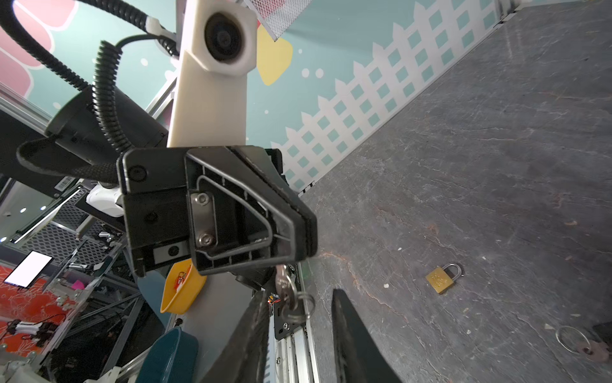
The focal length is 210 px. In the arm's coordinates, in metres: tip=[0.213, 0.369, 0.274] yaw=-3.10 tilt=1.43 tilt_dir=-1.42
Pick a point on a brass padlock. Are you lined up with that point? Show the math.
Brass padlock: at (442, 280)
Spot straight below the gripper: below the picture
Offset right in the picture ≈ 0.042 m
Offset up in the picture ≈ 0.107 m
Picture right, in the arm's axes = (cos(yaw), sin(yaw)) = (cos(-3.10), sin(-3.10)) = (-0.999, -0.042)
Picture up, in the arm's axes = (-sin(yaw), cos(yaw)) = (0.042, -0.999)
Move = offset right · picture right + offset up · picture up = 0.042 · (-0.999, -0.042) + 0.107 · (0.042, -0.999) = (-0.037, -0.109) m
New position = tip + move = (0.213, 0.369) + (-0.037, -0.109) = (0.176, 0.260) m
Distance to move = √((-0.037)² + (-0.109)²) = 0.115 m
Lined up (within 0.02 m)? 0.115 ≥ 0.02, so no
